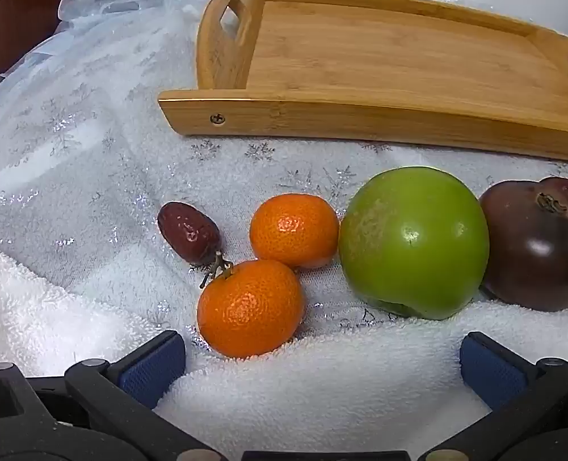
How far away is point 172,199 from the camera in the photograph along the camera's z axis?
202 millimetres

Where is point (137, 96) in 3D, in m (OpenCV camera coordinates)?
(-0.101, -0.091, 0.267)

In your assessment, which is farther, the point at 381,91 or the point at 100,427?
the point at 381,91

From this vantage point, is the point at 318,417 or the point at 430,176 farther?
the point at 430,176

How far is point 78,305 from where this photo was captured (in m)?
0.155

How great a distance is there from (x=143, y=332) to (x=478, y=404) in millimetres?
121

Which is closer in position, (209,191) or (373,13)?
(209,191)

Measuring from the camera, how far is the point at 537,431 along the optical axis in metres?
0.065

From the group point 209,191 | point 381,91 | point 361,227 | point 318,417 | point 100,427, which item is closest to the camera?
point 100,427

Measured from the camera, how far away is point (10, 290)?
0.496 feet

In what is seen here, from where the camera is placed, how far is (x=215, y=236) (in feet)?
0.573

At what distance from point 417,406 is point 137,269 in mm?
125

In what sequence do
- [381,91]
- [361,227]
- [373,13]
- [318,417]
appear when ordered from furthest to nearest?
[373,13]
[381,91]
[361,227]
[318,417]

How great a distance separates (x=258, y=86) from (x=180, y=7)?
226 millimetres

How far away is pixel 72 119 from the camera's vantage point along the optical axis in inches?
10.00

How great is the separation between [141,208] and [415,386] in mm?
145

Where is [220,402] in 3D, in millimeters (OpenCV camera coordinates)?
(-21, 55, 126)

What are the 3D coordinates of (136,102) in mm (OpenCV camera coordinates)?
(-99, -84, 260)

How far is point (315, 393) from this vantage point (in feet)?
0.421

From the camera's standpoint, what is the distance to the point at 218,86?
0.226 m

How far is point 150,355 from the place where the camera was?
11.8 centimetres

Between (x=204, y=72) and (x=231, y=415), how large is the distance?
7.17 inches

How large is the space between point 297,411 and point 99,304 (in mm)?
91
